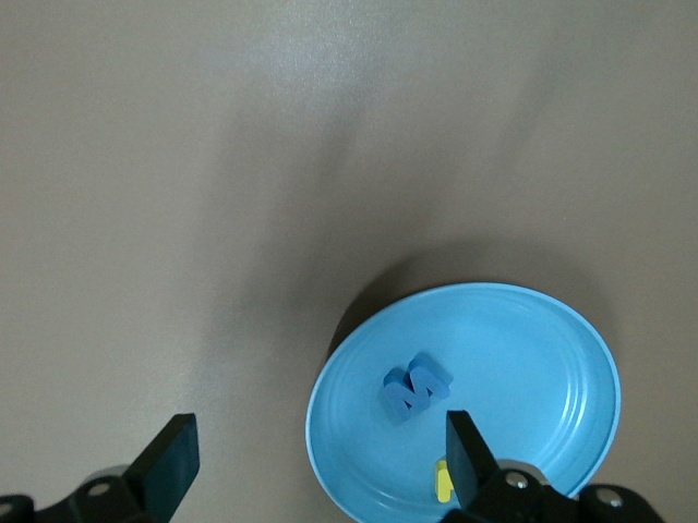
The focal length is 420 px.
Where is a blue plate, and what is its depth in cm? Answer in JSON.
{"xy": [524, 349], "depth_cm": 27.0}
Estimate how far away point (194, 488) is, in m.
0.30
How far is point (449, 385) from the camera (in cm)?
27.7
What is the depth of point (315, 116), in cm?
22.5
